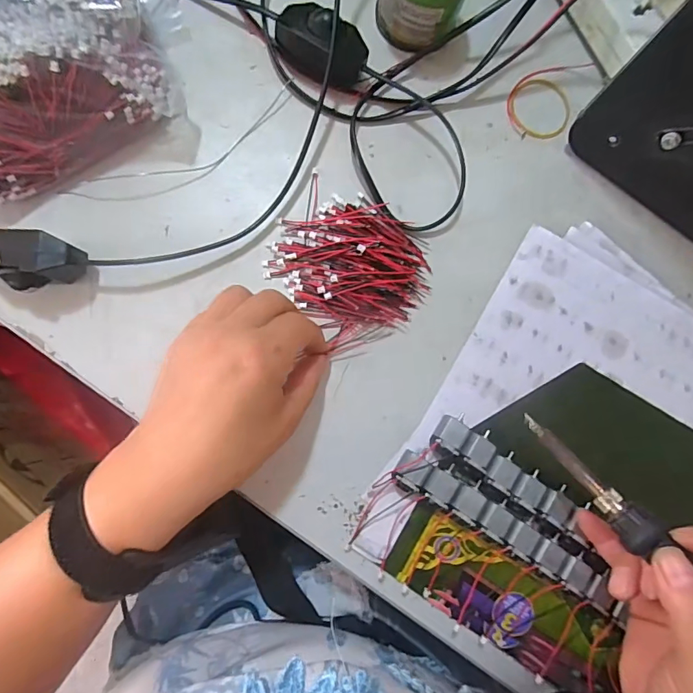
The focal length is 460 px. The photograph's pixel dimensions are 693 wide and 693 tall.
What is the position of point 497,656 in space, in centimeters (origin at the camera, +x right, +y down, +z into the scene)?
(9.6, 19.6, 29.3)

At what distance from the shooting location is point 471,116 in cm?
33.0

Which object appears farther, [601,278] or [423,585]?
[601,278]

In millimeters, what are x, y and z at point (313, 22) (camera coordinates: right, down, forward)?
(-21, -204, 292)

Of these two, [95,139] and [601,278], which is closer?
[95,139]

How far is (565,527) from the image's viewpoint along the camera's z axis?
0.285 meters

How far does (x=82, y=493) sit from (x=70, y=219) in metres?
0.179

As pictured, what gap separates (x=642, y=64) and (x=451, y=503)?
0.278 m

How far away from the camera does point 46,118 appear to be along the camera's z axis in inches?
10.64

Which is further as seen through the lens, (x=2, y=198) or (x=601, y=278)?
(x=601, y=278)

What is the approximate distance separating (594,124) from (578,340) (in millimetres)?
142

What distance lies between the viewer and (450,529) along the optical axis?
294 mm

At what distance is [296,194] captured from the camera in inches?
12.30

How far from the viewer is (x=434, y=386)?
0.306m

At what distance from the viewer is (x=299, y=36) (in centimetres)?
29.2

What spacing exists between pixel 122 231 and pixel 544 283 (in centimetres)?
28.1

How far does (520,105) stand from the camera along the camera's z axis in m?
0.333

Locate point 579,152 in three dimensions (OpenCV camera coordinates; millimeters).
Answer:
(162, -135, 322)

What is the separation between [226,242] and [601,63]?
11.55 inches

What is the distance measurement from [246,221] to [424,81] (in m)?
0.163

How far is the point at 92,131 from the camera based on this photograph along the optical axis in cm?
28.2
